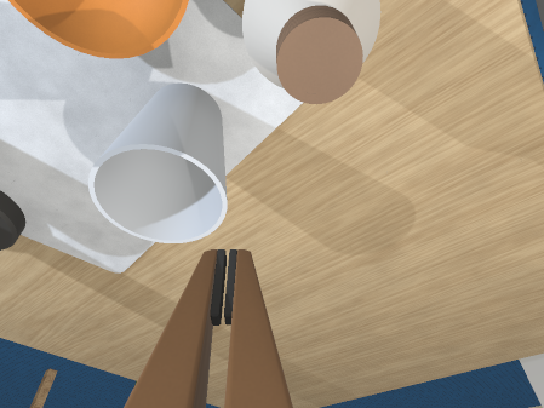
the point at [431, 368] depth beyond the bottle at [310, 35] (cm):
51.6
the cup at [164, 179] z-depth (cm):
26.1
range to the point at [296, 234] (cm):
37.2
